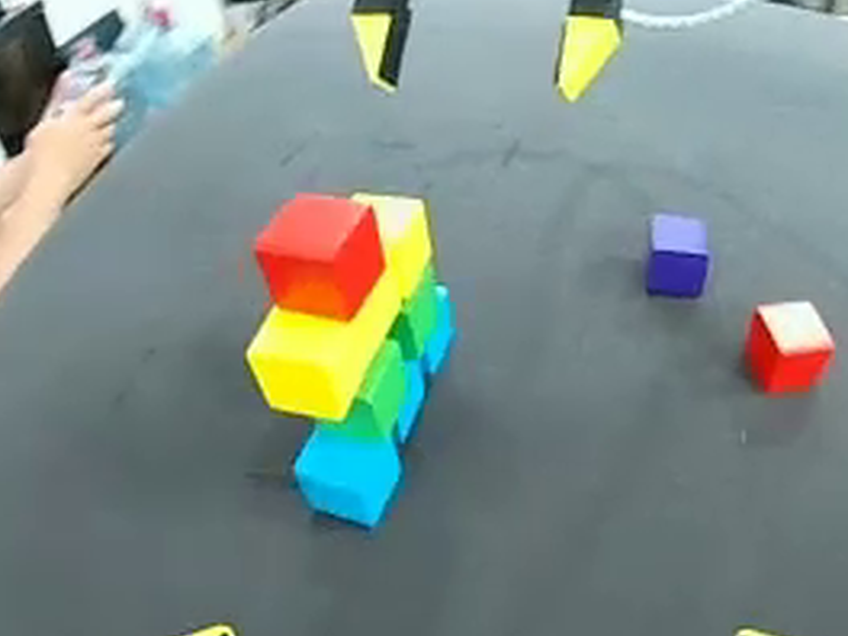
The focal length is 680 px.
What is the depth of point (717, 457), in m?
0.281
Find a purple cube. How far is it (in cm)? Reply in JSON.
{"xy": [676, 274], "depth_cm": 33.2}
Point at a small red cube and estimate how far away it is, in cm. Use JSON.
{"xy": [788, 348], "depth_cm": 28.0}
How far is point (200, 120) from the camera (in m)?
0.522
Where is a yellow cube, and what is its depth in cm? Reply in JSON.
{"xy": [309, 361], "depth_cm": 21.4}
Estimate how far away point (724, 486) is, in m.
0.273
